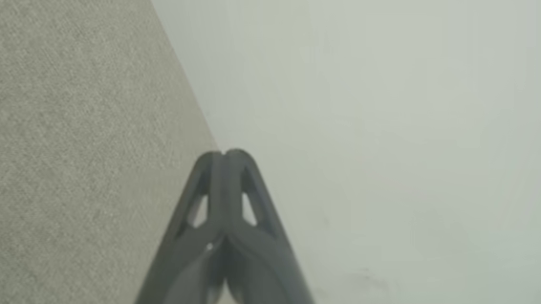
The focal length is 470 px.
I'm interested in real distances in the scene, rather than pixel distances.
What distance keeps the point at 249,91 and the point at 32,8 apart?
0.45m

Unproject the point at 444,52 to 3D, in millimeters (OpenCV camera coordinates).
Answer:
(232, -135, 639)

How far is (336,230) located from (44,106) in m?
0.68

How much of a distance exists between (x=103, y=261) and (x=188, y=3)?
433 millimetres

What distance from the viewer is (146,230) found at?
30.1 cm

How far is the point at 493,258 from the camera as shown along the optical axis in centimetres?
88.5

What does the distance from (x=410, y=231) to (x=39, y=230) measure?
0.73 metres

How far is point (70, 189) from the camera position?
0.780 ft

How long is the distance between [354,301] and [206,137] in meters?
0.65

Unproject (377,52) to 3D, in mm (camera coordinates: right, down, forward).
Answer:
(142, -136, 640)

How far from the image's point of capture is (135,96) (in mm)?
324

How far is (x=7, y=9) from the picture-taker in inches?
8.58

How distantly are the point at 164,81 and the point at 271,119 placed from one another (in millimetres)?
339

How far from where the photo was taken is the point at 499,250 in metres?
0.87

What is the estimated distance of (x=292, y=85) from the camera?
0.67m

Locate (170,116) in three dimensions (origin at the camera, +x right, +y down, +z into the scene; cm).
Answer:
(-8.2, -3.0, 37.8)

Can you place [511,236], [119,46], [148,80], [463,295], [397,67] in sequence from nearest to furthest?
[119,46], [148,80], [397,67], [511,236], [463,295]

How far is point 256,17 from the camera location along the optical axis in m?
0.61

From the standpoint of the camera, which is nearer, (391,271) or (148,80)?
(148,80)

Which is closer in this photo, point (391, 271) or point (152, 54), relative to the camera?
point (152, 54)

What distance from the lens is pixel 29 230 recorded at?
0.676ft

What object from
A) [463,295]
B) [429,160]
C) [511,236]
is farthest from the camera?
[463,295]

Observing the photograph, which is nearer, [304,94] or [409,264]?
[304,94]
